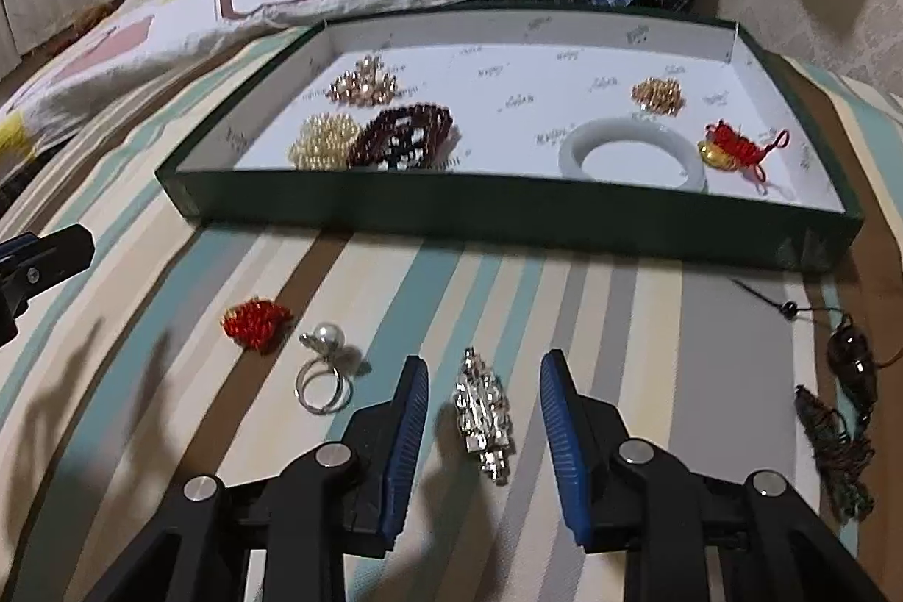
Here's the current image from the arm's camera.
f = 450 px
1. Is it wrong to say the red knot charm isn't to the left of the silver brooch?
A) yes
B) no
B)
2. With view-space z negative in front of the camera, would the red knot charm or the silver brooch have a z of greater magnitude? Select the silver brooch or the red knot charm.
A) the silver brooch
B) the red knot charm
B)
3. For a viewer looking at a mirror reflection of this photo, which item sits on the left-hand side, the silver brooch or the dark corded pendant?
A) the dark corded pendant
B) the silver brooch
A)
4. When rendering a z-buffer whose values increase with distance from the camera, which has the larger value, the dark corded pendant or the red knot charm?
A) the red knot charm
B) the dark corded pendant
A)
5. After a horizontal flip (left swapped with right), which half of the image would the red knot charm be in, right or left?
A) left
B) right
A)
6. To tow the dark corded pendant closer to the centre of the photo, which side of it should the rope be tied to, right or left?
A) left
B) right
A)
